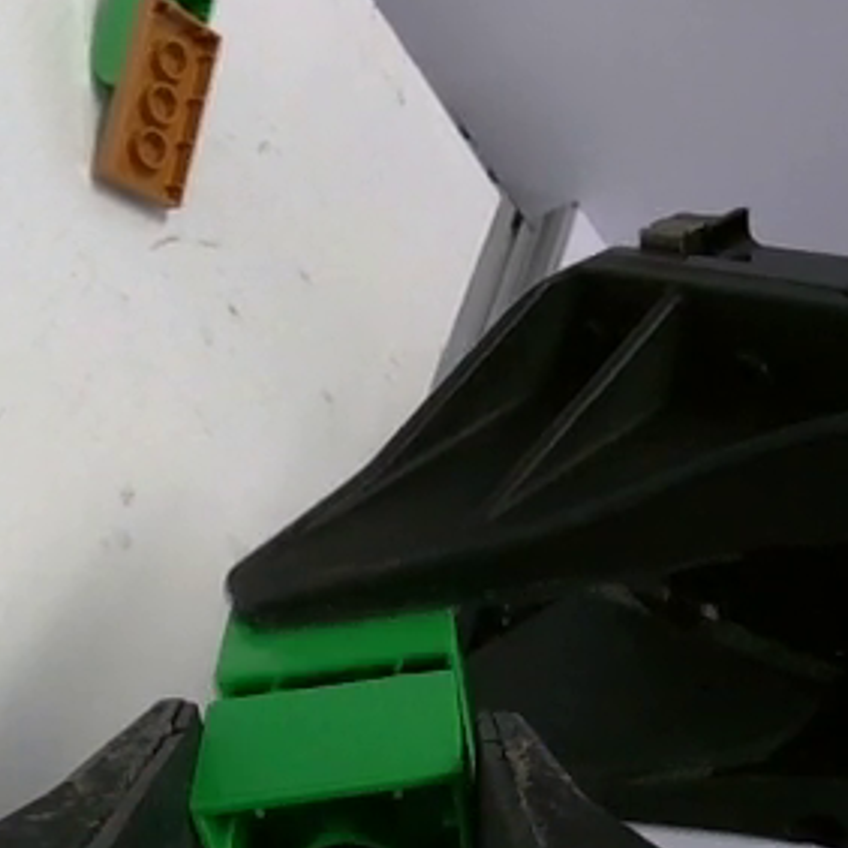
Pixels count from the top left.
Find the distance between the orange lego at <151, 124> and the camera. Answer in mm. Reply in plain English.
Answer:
The orange lego at <151, 124> sits 409 mm from the camera.
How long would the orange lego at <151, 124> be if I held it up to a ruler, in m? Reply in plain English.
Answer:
The maximum extent of the orange lego at <151, 124> is roughly 0.068 m.
